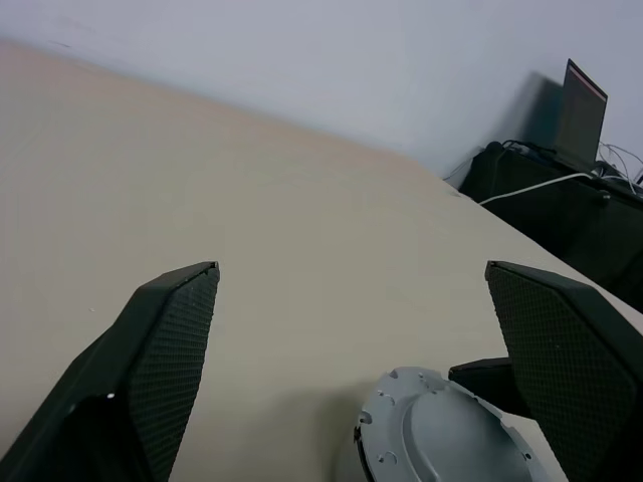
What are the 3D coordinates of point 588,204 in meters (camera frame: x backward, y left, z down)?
(-0.878, -0.609, -0.080)

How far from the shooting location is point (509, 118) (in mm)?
1053

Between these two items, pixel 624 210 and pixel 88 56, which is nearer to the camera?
pixel 88 56

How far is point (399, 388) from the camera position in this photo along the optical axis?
17.4cm

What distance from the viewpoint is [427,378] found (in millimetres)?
184

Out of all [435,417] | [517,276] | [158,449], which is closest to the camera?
[158,449]

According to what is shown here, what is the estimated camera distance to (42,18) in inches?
19.70

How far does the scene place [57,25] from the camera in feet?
1.68

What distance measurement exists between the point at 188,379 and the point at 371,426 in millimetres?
95

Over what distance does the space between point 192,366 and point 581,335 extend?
7.4 centimetres

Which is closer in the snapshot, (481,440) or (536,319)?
(536,319)

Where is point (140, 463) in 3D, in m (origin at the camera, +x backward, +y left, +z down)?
(-0.062, 0.028, 0.035)

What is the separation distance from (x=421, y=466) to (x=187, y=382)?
106 mm

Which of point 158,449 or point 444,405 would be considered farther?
point 444,405

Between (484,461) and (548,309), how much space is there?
109mm

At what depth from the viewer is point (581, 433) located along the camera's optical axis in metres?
0.07

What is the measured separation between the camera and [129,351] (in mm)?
61

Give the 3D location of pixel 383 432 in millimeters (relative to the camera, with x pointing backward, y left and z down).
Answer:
(-152, -25, 75)

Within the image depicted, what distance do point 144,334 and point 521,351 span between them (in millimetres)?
78

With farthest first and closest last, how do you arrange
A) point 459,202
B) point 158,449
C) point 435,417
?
point 459,202
point 435,417
point 158,449

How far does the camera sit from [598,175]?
98.2cm

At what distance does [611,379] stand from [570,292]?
0.057 feet

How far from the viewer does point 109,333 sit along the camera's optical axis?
65mm
